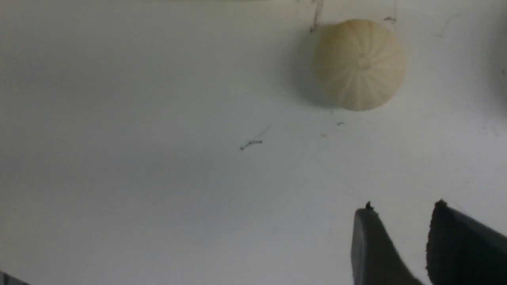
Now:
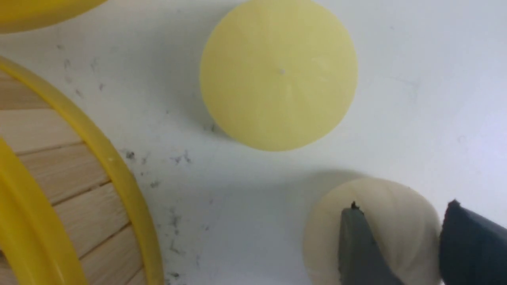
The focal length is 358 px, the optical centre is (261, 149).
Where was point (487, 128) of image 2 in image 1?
out of view
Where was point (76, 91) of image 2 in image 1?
out of view
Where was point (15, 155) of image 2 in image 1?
out of view
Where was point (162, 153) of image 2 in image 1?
out of view
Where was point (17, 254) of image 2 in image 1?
out of view
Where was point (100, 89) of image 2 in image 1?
out of view
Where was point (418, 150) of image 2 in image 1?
out of view
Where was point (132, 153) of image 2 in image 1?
out of view
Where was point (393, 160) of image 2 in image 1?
out of view
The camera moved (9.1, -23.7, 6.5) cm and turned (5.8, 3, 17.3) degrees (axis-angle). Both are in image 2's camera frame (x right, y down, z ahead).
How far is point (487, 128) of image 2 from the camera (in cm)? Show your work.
Same point in image 1: out of view, so can't triangulate
Estimated depth ≈ 13.8 cm
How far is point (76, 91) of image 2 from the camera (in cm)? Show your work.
Same point in image 1: out of view, so can't triangulate
Estimated depth ≈ 15.3 cm
